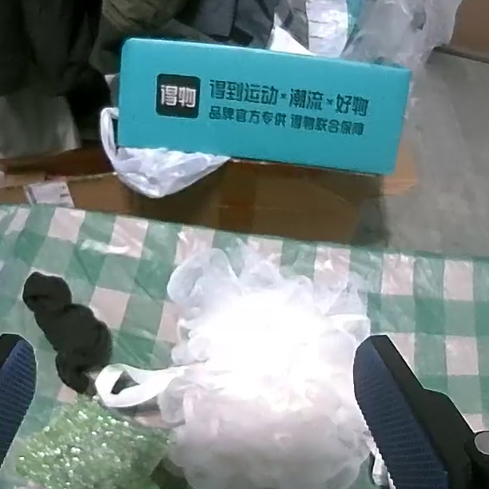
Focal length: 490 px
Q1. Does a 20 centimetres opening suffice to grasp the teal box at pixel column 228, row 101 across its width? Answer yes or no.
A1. yes

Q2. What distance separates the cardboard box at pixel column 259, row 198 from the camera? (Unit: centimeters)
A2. about 66.4 centimetres

